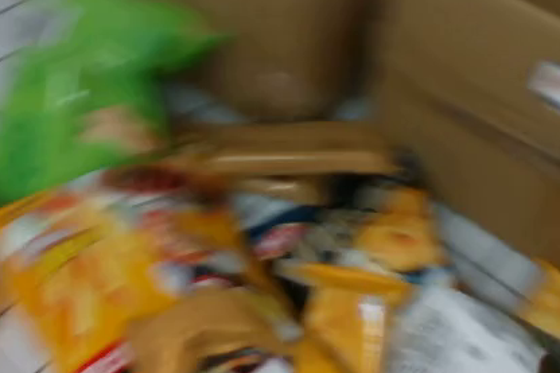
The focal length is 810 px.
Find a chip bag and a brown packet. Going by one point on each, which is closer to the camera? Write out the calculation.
Chip bag: pixel (105, 252), depth: about 45.6 cm
Brown packet: pixel (213, 322), depth: about 41.3 cm
Depths: 41.3 < 45.6
Closer to the camera: brown packet
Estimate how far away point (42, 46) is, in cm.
51.0
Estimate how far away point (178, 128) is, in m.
0.576
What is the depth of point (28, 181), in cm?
52.3
